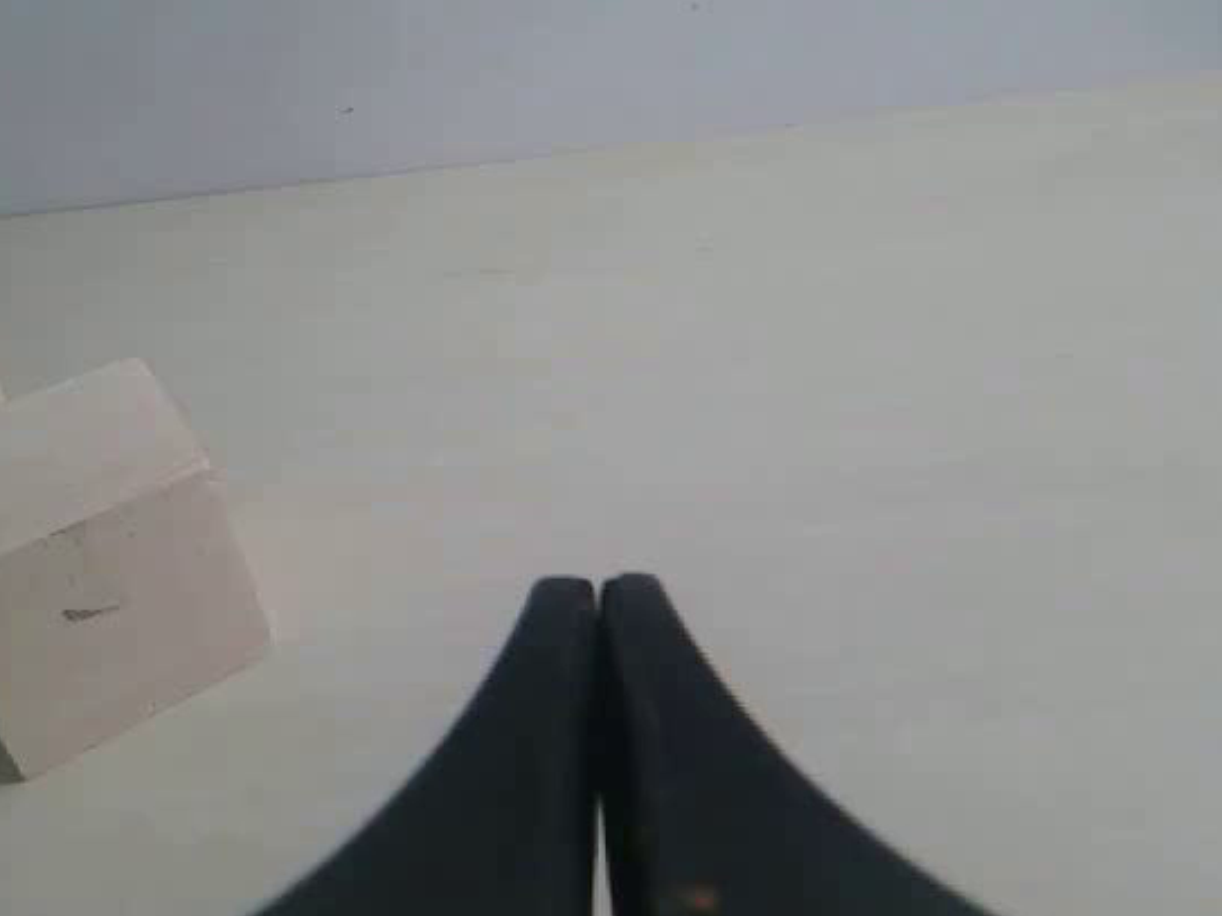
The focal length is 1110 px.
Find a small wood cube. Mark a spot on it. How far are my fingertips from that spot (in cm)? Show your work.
Where the fingertips would meet: pixel (598, 664), depth ≈ 12.0 cm
Small wood cube: pixel (84, 590), depth ≈ 31.4 cm
Forward = object depth − fingertip depth = 31.4 − 12.0 = 19.4 cm
Right of the fingertips ≈ -14.2 cm
Down from the fingertips ≈ 3.3 cm
Straight-line distance = √(forward² + right² + down²) = √(19.4² + (-14.2)² + 3.3²) = 24.3 cm
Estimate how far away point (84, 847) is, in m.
0.31
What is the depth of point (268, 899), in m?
0.29
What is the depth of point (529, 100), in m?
0.67
